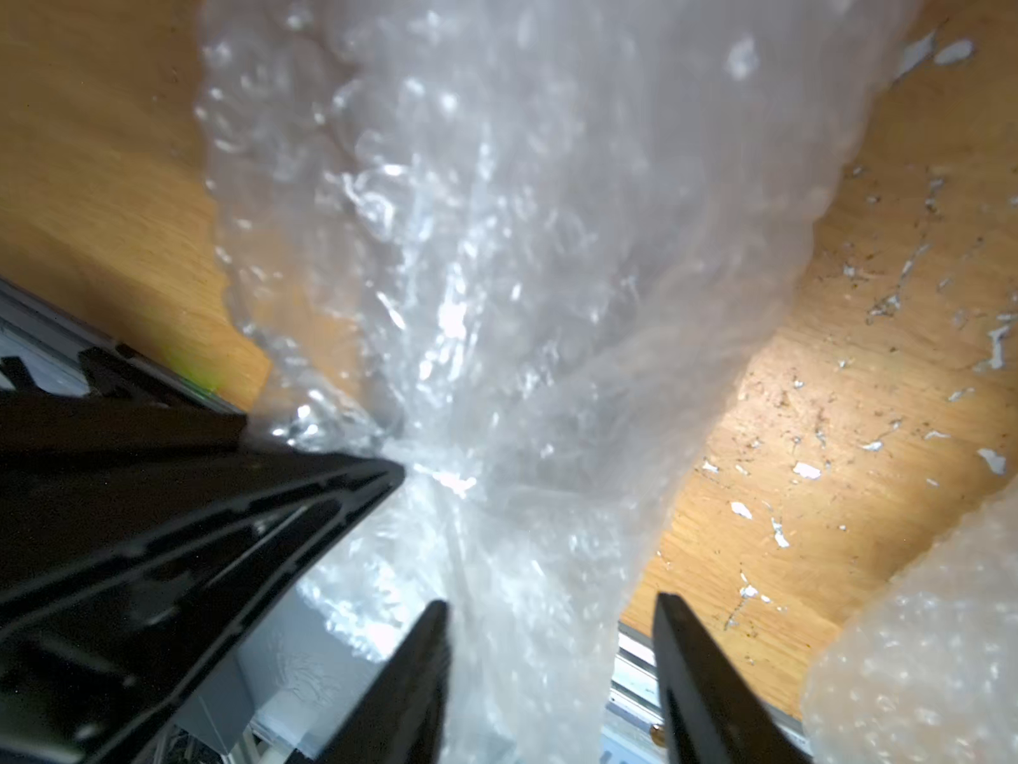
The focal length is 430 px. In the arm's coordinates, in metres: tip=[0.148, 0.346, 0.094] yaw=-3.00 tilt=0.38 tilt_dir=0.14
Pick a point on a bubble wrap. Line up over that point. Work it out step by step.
Bubble wrap: at (993, 664)
Going straight down, the gripper lands at: (629, 417)
Offset right in the picture ≈ 0.099 m
Offset up in the picture ≈ -0.014 m
Picture right, in the arm's axes = (cos(yaw), sin(yaw)) = (cos(-3.00), sin(-3.00)) = (-0.990, -0.141)
Picture up, in the arm's axes = (-sin(yaw), cos(yaw)) = (0.141, -0.990)
Move = offset right × picture right + offset up × picture up = 0.099 × (-0.990, -0.141) + (-0.014) × (0.141, -0.990) = (-0.100, 0.000) m
Goal = tip + move = (0.148, 0.346) + (-0.100, 0.000) = (0.048, 0.346) m
Distance to move = √((-0.100)² + 0.000²) = 0.100 m
Already lined up (within 0.02 m)? 0.100 ≥ 0.02, so no
